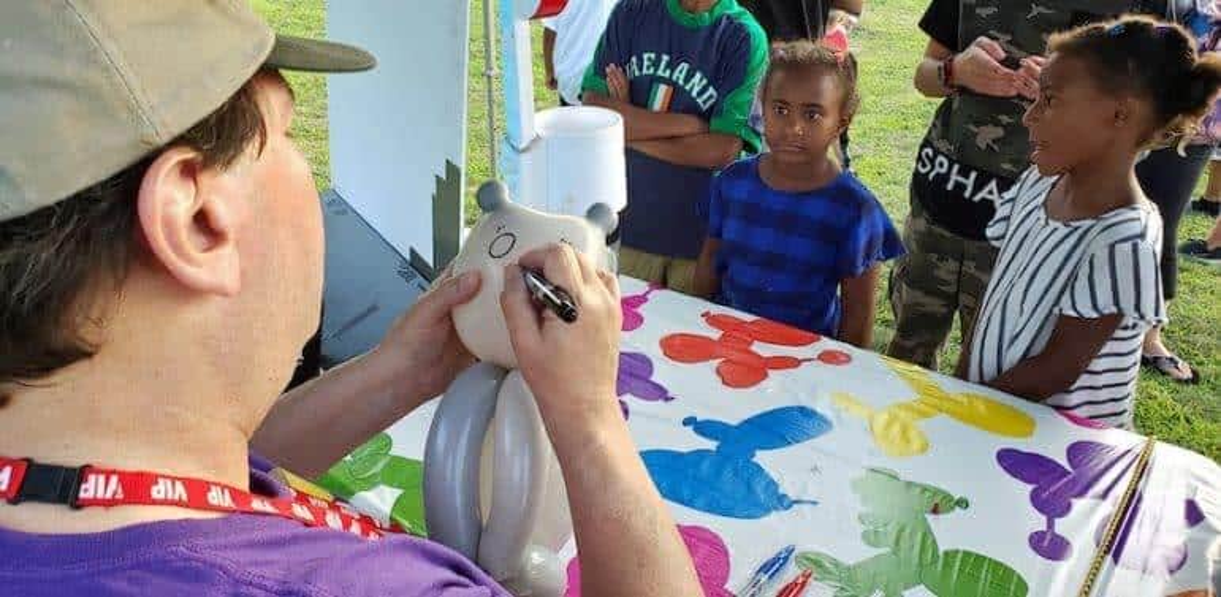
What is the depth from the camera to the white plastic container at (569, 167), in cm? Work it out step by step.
Edges: (518, 160), (625, 160)
Real size across the view: about 18.1 cm
Size in pixels = 625 - 518 = 107 px
Focal length: about 980 px
Depth = focal length * real size / size in pixels = 980 * 18.1 / 107 = 165.8 cm
